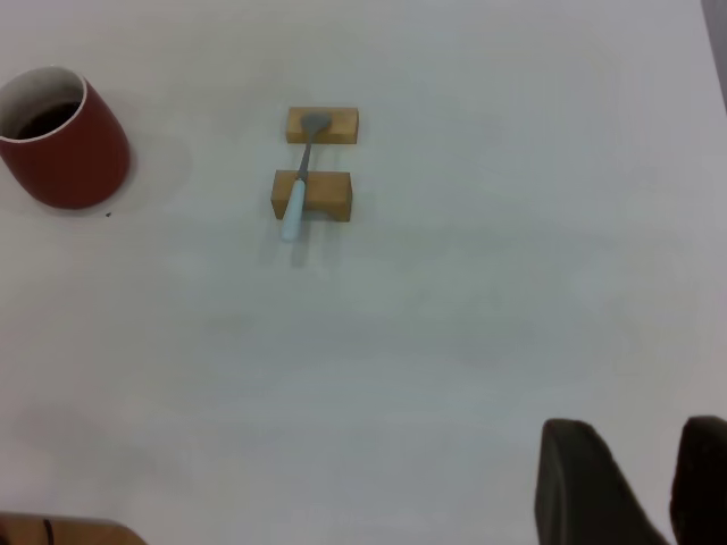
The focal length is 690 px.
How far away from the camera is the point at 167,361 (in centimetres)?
50.8

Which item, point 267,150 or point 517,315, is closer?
point 517,315

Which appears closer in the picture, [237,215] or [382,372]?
[382,372]

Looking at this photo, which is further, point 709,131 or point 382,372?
point 709,131

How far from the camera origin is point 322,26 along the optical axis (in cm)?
66.7

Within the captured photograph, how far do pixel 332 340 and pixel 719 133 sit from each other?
1.198ft

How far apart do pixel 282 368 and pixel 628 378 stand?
24.2cm

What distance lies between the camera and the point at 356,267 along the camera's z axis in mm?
536

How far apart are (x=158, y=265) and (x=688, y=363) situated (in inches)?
15.68

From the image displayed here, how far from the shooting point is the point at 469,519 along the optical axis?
442 mm

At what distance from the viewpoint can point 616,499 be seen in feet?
0.313

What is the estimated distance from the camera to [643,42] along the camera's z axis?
63.1 cm

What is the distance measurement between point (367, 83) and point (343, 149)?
0.078 metres

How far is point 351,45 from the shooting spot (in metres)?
0.652

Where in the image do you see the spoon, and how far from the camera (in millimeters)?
[298, 187], 533 millimeters

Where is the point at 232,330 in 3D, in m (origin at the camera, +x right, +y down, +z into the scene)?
(-0.093, 0.039, 0.517)

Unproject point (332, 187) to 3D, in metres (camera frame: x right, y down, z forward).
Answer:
(-0.020, -0.071, 0.542)

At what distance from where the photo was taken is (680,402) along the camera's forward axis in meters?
0.469
